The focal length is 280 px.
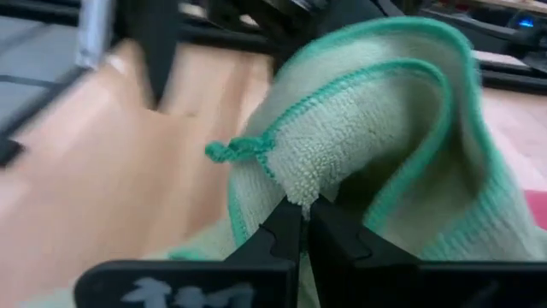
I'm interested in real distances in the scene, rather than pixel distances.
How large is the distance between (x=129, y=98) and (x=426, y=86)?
286mm

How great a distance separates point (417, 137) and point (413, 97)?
15 millimetres

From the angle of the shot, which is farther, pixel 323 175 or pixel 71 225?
pixel 71 225

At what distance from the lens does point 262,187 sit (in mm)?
96

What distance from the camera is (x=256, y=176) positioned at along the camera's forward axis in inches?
3.84

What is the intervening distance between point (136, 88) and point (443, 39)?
0.300 metres

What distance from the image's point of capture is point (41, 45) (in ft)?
1.136

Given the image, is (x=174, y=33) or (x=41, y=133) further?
(x=41, y=133)

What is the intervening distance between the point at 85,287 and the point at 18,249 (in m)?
0.187

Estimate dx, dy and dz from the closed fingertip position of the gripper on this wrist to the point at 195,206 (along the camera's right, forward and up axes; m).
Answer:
(-0.070, 0.096, -0.019)

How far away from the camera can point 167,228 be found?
18.9cm

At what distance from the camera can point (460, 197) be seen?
9.2cm

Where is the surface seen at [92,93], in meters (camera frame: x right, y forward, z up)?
(-0.193, 0.291, 0.066)

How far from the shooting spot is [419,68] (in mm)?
102

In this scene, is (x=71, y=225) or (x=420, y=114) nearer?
(x=420, y=114)

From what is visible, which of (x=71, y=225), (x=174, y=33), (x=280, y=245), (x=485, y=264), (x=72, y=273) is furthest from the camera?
(x=71, y=225)

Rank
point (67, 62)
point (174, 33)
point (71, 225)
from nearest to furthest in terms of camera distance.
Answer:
point (174, 33), point (71, 225), point (67, 62)

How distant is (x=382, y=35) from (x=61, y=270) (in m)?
0.210

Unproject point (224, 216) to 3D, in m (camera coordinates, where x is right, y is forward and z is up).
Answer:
(-0.037, 0.202, -0.045)

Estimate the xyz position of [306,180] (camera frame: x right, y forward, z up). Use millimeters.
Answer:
(10, 90, -8)

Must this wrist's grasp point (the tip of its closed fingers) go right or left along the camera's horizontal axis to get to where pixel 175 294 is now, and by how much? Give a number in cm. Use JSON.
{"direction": "left", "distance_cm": 2.4}

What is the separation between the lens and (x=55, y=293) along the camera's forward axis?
147 mm

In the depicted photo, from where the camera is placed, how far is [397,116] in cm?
10.1

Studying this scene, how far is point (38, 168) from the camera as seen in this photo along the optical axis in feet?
0.690

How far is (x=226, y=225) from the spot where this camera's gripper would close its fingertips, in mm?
100

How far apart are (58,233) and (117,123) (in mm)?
118

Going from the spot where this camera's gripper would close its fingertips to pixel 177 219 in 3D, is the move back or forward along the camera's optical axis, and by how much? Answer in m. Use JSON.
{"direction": "forward", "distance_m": 0.086}
